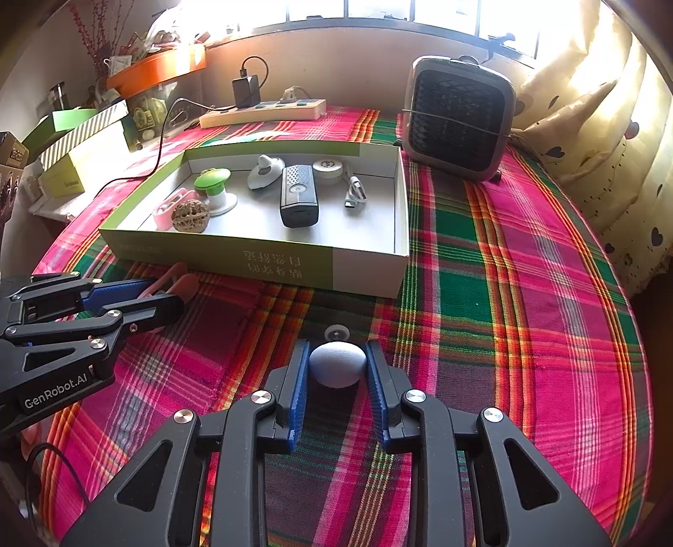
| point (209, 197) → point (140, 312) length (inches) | 5 |
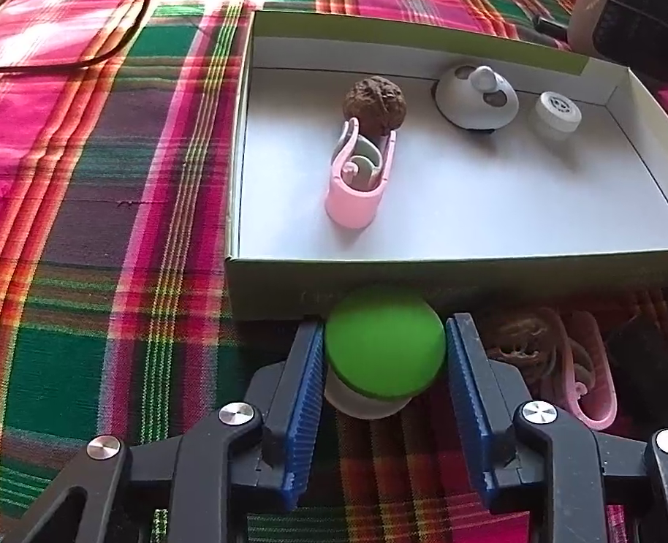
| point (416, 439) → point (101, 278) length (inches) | 5 |
